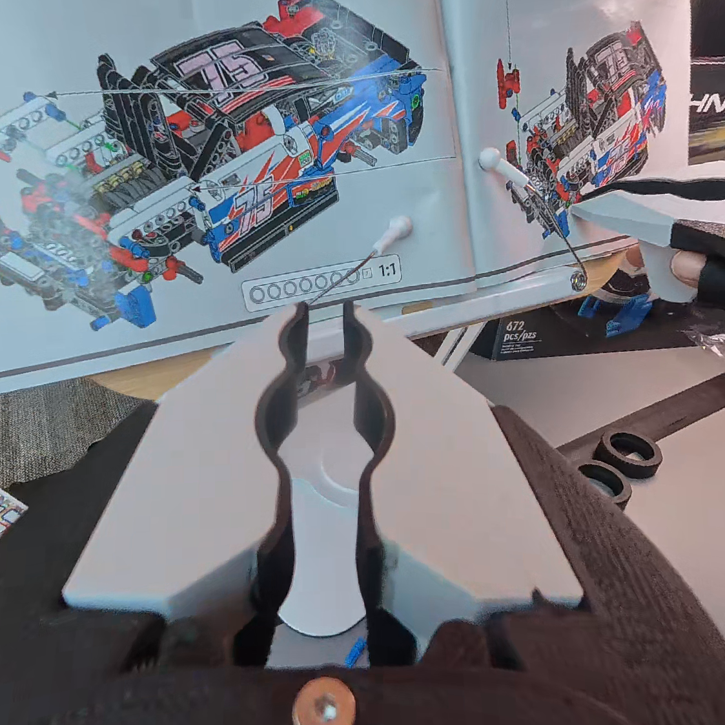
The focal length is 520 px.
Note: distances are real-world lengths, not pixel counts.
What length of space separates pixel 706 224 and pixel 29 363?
291mm

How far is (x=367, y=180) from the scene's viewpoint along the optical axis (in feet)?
0.759

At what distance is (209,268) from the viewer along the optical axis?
0.203 m

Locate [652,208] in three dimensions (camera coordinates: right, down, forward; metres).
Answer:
(0.142, -0.076, 0.267)

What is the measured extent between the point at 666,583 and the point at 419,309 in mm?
193

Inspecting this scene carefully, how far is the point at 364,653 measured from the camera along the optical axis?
284 mm

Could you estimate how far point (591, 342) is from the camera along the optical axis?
540 millimetres

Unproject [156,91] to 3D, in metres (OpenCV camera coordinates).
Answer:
(-0.077, -0.101, 0.187)

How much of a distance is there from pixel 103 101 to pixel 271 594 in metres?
0.183

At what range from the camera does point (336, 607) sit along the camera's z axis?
11.80 inches

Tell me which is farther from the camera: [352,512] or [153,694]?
[352,512]

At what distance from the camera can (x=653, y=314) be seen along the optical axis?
534 millimetres

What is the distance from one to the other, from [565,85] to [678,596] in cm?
29.2

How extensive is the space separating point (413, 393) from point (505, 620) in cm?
4.4

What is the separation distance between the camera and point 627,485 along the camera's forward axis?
0.380 m

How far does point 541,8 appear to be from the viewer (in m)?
0.271

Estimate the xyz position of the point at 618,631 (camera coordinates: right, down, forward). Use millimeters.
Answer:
(30, 31, 63)

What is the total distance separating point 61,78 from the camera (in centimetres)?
17.2

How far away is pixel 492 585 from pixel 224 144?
0.625 feet
